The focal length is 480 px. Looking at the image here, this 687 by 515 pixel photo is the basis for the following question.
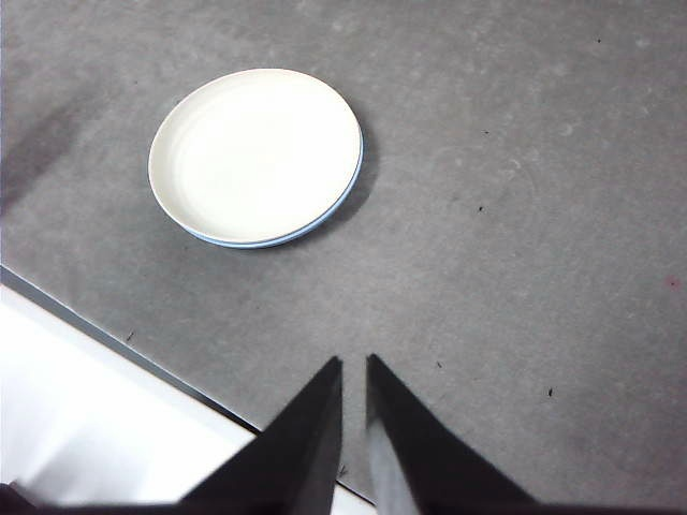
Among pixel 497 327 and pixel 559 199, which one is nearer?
pixel 497 327

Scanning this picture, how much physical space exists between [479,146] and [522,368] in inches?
8.46

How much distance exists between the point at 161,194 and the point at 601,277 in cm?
39.4

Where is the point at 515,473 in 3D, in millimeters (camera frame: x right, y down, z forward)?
(113, 151, 337)

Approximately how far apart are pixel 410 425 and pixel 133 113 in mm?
573

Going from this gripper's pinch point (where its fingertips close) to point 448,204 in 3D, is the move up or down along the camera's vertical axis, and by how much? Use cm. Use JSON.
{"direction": "up", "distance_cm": 7.7}

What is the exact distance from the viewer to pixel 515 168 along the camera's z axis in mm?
449

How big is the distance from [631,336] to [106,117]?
57.5 cm

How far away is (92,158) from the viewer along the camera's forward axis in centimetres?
53.5

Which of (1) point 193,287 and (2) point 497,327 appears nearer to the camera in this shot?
(2) point 497,327

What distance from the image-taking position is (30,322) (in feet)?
1.484

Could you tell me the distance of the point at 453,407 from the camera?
0.363 metres

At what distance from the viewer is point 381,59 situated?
53.9 cm

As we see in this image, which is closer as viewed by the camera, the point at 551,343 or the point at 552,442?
the point at 552,442

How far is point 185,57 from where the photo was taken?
59.0 cm

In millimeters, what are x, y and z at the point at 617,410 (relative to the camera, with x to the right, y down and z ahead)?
(189, 110, 346)

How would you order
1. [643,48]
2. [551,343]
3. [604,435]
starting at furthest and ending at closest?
[643,48]
[551,343]
[604,435]

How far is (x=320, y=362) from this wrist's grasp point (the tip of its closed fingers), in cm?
27.8

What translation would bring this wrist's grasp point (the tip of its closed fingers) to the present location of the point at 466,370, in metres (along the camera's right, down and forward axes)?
(0.087, 0.059, 0.250)

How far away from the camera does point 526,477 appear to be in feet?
1.100

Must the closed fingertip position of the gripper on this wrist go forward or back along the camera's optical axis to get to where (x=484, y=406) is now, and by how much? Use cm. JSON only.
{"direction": "forward", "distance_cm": 23.7}

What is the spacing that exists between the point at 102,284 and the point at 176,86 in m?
0.253

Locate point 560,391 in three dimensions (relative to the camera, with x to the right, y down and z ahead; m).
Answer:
(0.153, 0.099, 0.357)

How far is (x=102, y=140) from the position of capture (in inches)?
21.49

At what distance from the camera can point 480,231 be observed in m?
0.425

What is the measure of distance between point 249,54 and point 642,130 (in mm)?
427

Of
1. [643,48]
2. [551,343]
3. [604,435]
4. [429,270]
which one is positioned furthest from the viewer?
[643,48]
